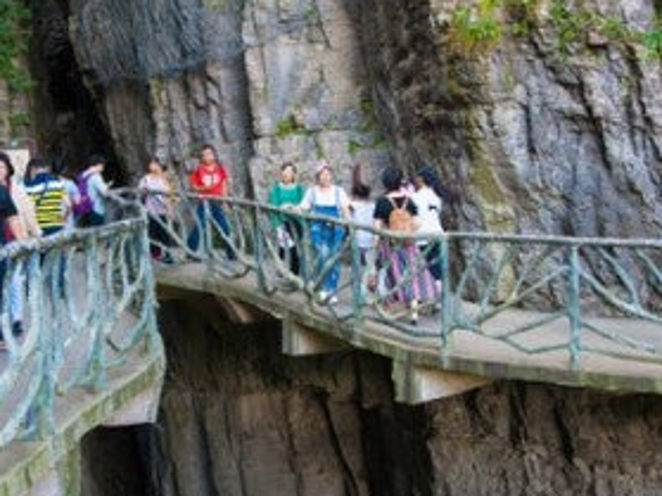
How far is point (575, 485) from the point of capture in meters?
8.70

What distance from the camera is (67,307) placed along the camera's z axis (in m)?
4.64

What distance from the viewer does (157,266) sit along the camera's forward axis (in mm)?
9584

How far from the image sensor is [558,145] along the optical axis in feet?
30.8

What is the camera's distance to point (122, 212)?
1053cm

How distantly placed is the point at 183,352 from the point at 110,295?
5.96 metres

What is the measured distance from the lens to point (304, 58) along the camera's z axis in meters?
11.6

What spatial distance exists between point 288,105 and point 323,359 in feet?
10.7

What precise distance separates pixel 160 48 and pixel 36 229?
622 cm

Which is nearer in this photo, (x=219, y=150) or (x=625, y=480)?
(x=625, y=480)

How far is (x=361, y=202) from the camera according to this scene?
9356 millimetres

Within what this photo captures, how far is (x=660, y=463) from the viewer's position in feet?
27.4

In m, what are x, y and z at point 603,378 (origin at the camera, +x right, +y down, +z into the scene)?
(1.73, 0.84, 6.44)

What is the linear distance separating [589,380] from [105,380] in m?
3.19

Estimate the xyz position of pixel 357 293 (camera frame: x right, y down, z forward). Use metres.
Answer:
(0.18, 0.34, 7.22)

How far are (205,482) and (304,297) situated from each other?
168 inches

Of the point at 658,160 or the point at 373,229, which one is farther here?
the point at 658,160

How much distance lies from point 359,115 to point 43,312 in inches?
299

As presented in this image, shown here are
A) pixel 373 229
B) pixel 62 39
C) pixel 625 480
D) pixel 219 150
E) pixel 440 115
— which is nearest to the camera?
pixel 373 229

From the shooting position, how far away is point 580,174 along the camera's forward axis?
932 centimetres

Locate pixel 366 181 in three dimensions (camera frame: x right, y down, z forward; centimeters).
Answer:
(39, -76, 1130)

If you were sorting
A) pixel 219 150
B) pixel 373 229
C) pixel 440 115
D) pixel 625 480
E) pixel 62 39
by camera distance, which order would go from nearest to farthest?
pixel 373 229
pixel 625 480
pixel 440 115
pixel 219 150
pixel 62 39

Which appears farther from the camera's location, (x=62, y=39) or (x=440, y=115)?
(x=62, y=39)
